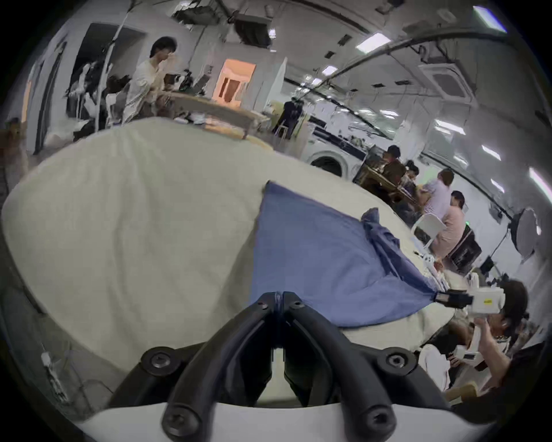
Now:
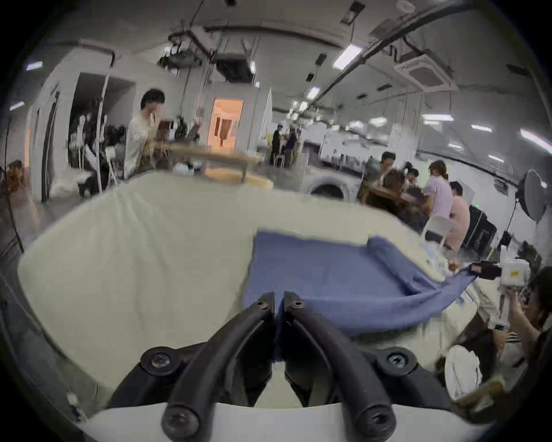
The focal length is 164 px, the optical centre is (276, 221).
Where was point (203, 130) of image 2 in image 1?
[209, 87]
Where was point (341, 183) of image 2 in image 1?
[342, 160]
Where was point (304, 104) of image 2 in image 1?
[318, 80]
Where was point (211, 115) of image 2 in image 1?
[220, 74]
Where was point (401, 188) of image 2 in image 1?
[400, 181]
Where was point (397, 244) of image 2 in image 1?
[389, 228]
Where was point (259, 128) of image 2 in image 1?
[266, 94]
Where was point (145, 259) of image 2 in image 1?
[134, 191]
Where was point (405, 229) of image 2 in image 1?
[397, 219]
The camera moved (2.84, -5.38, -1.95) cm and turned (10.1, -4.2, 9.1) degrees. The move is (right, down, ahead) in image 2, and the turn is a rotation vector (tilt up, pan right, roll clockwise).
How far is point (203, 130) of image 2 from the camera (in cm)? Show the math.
Match in image 1: (209, 87)
Lens distortion: too large to triangulate
Estimated depth ≈ 507.7 cm
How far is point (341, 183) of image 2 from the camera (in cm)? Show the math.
Match in image 1: (342, 160)
Lens distortion: too large to triangulate
Estimated depth ≈ 143.1 cm
